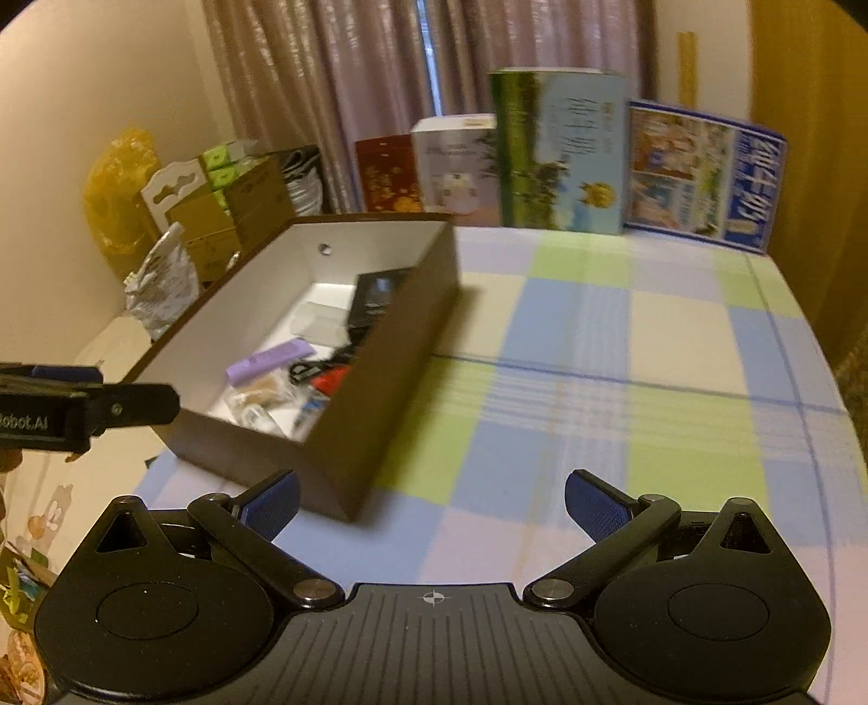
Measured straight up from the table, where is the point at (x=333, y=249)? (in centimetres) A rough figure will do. 7 centimetres
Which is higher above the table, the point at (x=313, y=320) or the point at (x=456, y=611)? the point at (x=456, y=611)
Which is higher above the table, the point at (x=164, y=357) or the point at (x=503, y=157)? the point at (x=503, y=157)
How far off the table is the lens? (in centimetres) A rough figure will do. 30 centimetres
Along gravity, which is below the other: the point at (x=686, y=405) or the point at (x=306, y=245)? the point at (x=686, y=405)
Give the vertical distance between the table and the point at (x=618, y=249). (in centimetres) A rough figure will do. 0 centimetres
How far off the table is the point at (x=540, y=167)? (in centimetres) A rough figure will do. 11 centimetres
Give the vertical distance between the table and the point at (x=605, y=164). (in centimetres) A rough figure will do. 12 centimetres
